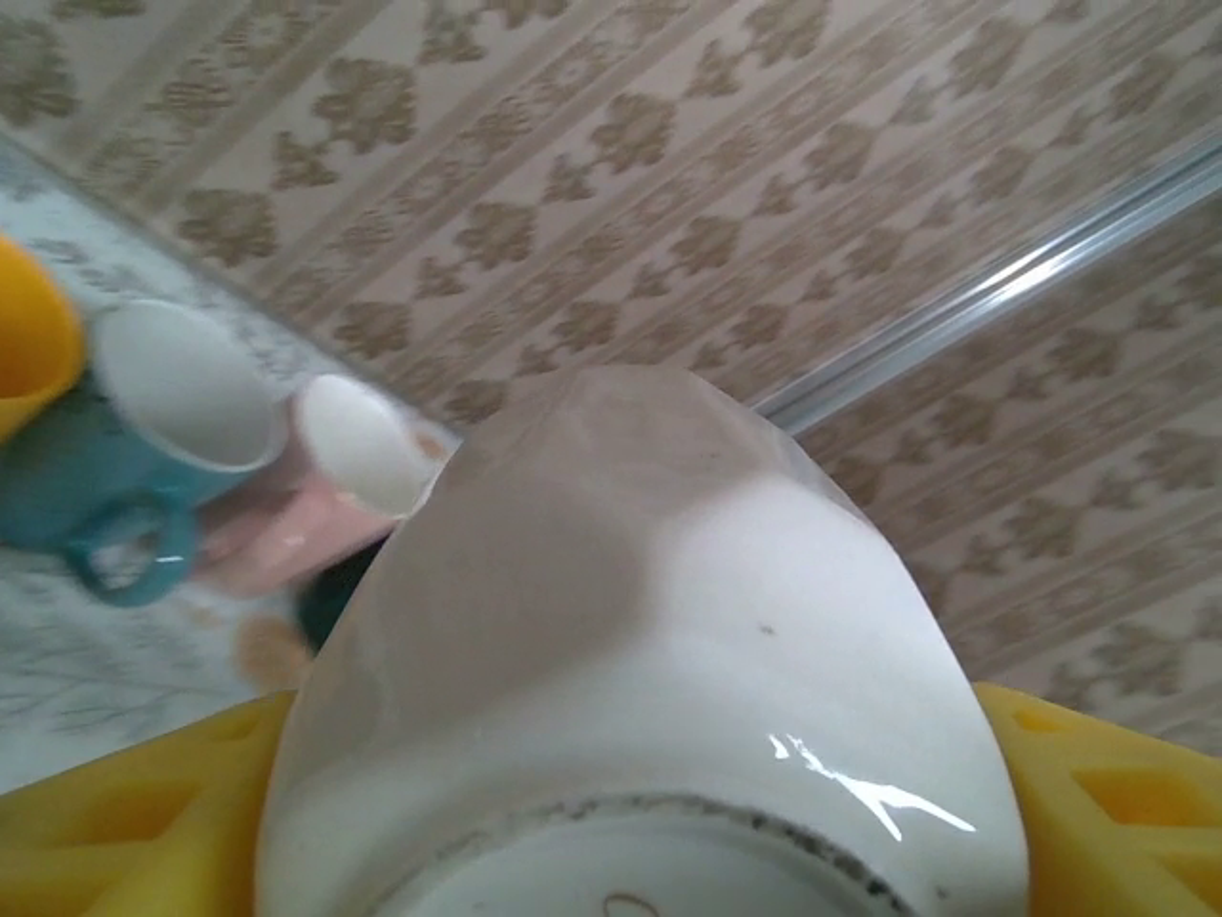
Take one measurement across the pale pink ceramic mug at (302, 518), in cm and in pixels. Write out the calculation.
Actual size ≈ 12.3 cm
Edge pixels: (242, 595), (393, 403)
Size in pixels = √((393 - 242)² + (595 - 403)²) = 244 px
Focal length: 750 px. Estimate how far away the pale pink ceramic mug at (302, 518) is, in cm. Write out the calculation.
Distance from the camera = focal length × actual size / size in pixels = 750 × 12.3 / 244 = 37.8 cm
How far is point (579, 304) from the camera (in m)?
0.689
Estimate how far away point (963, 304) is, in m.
0.830
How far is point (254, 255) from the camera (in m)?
0.550
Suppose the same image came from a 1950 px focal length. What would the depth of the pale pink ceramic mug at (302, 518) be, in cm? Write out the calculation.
Distance from the camera = focal length × actual size / size in pixels = 1950 × 12.3 / 244 = 98.3 cm
